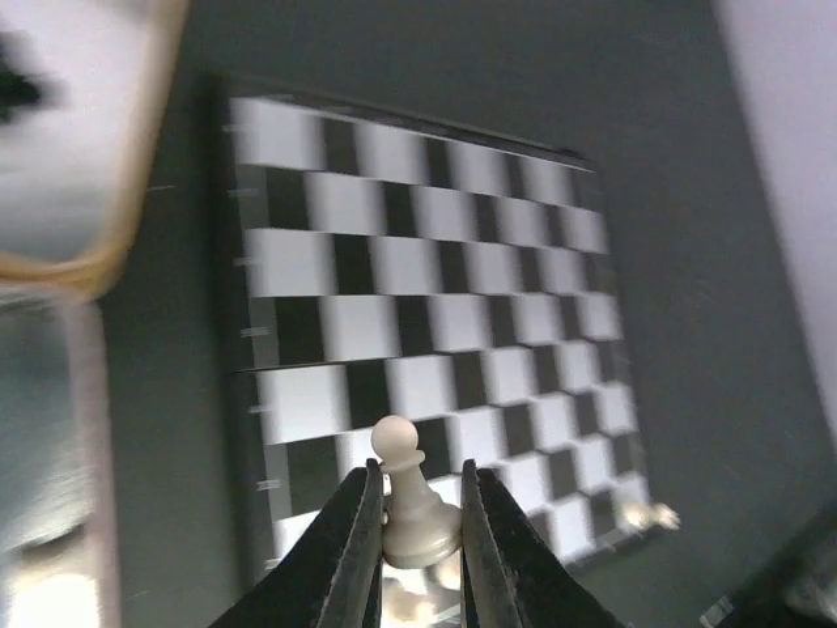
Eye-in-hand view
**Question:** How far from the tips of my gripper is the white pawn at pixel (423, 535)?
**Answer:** It's 0.009 m.

